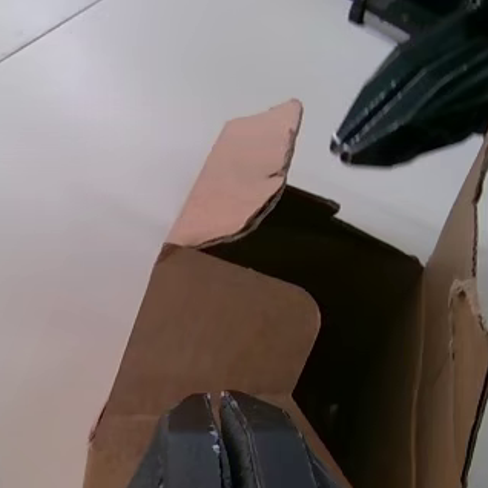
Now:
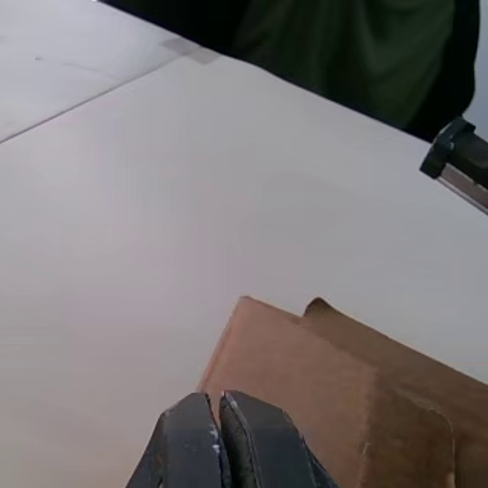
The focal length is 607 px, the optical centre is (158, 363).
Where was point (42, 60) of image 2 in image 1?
out of view
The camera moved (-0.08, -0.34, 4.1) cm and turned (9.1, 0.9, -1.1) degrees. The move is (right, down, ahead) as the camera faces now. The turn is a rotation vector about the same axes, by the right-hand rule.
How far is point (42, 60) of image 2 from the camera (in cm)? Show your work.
Same point in image 1: out of view, so can't triangulate
Depth by eye ≈ 43.0 cm
